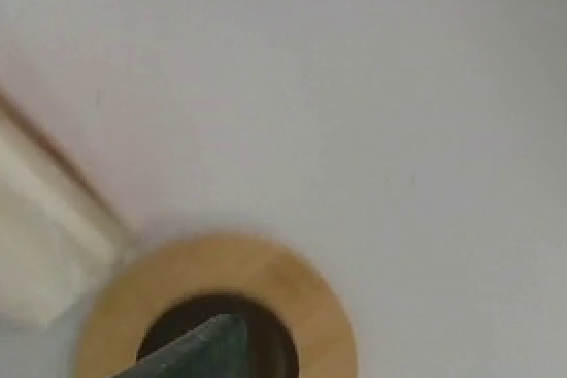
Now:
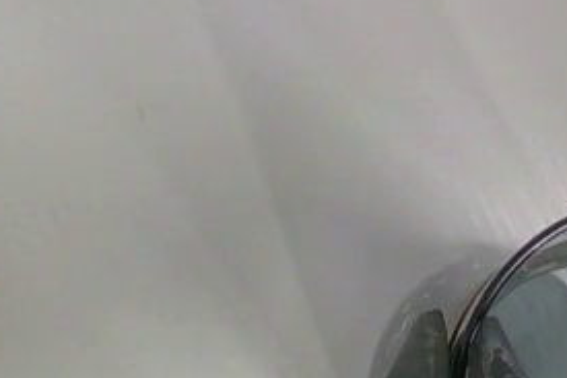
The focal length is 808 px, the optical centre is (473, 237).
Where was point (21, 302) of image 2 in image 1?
[230, 101]
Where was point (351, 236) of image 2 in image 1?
[425, 44]
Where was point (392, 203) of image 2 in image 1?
[449, 22]
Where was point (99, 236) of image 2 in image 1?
[271, 59]
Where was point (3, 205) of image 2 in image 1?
[215, 47]
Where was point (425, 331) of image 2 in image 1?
on the gripper
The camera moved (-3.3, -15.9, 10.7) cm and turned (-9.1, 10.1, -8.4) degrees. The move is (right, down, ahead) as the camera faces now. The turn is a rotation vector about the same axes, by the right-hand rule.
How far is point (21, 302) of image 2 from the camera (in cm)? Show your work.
Match in image 1: (230, 101)
Lens distortion: small
With the camera's turn undone = (230, 101) rotated by (9.1, -10.1, 8.4) degrees = (85, -101)
Parallax in y = -101 − 302 = -403 px
Pixels from centre = -101 − 237 = -338 px
Depth = (focal length × move down − pixels from centre × move ahead) ÷ parallax = (808 × (-15.9) − (-338) × 10.7) ÷ (-403) = (-12847.2 − (-3616.6)) ÷ (-403) = -9230.6 ÷ (-403) = 22.9 cm
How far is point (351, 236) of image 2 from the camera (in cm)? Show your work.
Match in image 1: (425, 44)
Lens distortion: small
With the camera's turn undone = (425, 44) rotated by (9.1, -10.1, 8.4) degrees = (314, -121)
Parallax in y = -121 − 236 = -357 px
Pixels from centre = -121 − 237 = -358 px
Depth = (focal length × move down − pixels from centre × move ahead) ÷ parallax = (808 × (-15.9) − (-358) × 10.7) ÷ (-357) = (-12847.2 − (-3830.6)) ÷ (-357) = -9016.6 ÷ (-357) = 25.3 cm
